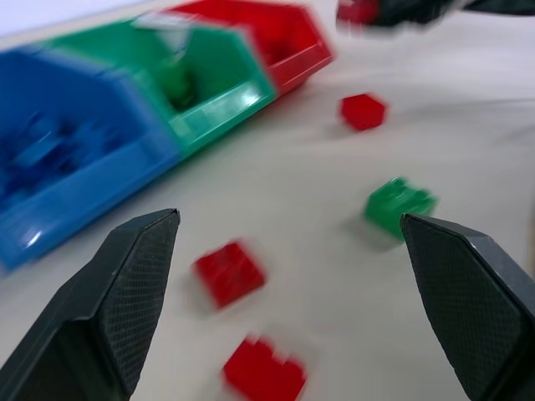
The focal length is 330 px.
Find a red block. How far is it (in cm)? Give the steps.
Pixel: (229, 273)
Edge pixels: (205, 285), (253, 260)
Apparent span = √((253 - 205)² + (285 - 260)²) = 54 px
Real span ≈ 3.0 cm
Depth = focal length × real span / apparent span = 330 × 3.0 / 54 = 18.3 cm
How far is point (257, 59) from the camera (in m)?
0.297
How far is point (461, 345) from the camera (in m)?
0.071
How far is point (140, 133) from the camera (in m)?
0.231
